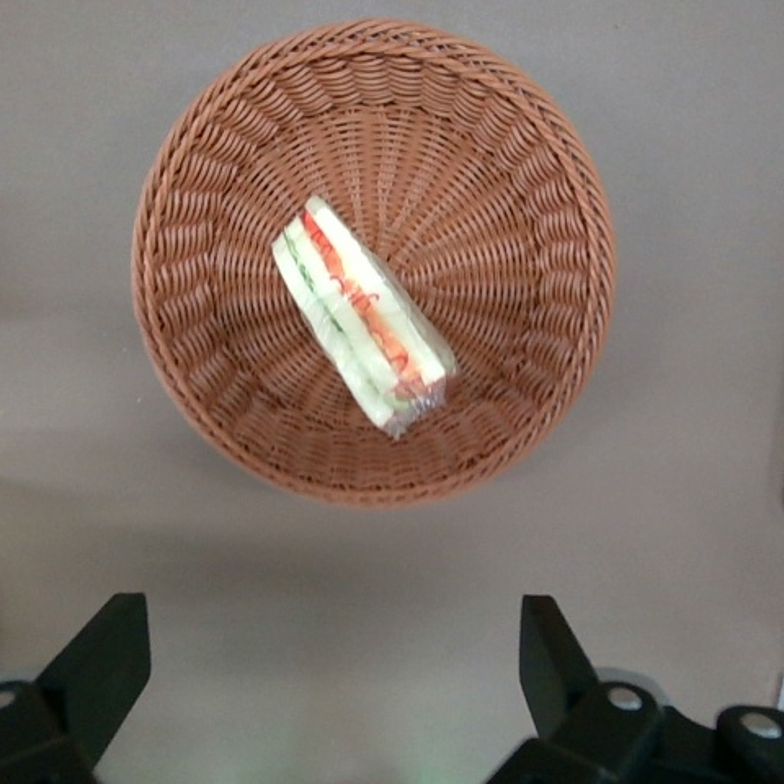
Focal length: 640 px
Lateral offset direction of the basket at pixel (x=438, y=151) relative to the TCP: left or right? Tell me briefly.
I'd say right.
Need the vertical delta between the gripper's pointing axis and the basket in gripper coordinates. Tell me briefly.
Approximately 0.167 metres up.
Ignoring left-right and up-down, how far ahead of the fingers along the approach axis is the basket? Tell me briefly.
Roughly 0.262 metres ahead of the tips.
